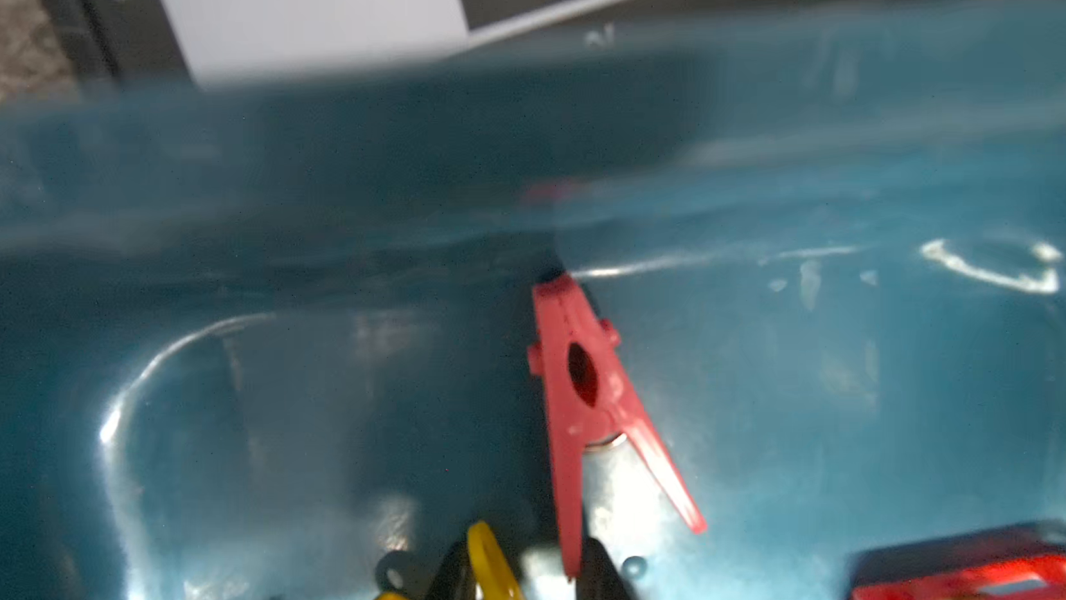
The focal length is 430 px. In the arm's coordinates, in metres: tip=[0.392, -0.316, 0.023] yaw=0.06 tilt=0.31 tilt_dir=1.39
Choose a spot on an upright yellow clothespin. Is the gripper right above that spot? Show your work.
Upright yellow clothespin: at (500, 594)
Where the gripper would land: (520, 558)
Error right in the image ~ -0.005 m
Error up in the image ~ 0.000 m
Image right, in the arm's axes = (cos(yaw), sin(yaw)) = (cos(0.06), sin(0.06)) = (0.998, 0.060)
Image up, in the arm's axes = (-sin(yaw), cos(yaw)) = (-0.060, 0.998)
Move = error right * image right + error up * image up = -0.005 * (0.998, 0.060) + 0.000 * (-0.060, 0.998) = (-0.005, 0.000) m
Goal = tip + move = (0.392, -0.316) + (-0.005, 0.000) = (0.387, -0.316) m
Length of the move = sqrt((-0.005)**2 + 0.000**2) = 0.005 m
Lined up (within 0.02 m)? 0.005 < 0.02, so yes
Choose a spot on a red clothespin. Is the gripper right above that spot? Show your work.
Red clothespin: at (582, 393)
Where the gripper would land: (520, 558)
Error right in the image ~ 0.010 m
Error up in the image ~ 0.039 m
Image right, in the arm's axes = (cos(yaw), sin(yaw)) = (cos(0.06), sin(0.06)) = (0.998, 0.060)
Image up, in the arm's axes = (-sin(yaw), cos(yaw)) = (-0.060, 0.998)
Move = error right * image right + error up * image up = 0.010 * (0.998, 0.060) + 0.039 * (-0.060, 0.998) = (0.008, 0.040) m
Goal = tip + move = (0.392, -0.316) + (0.008, 0.040) = (0.400, -0.276) m
Length of the move = sqrt(0.008**2 + 0.040**2) = 0.041 m
Lined up (within 0.02 m)? 0.041 >= 0.02, so no
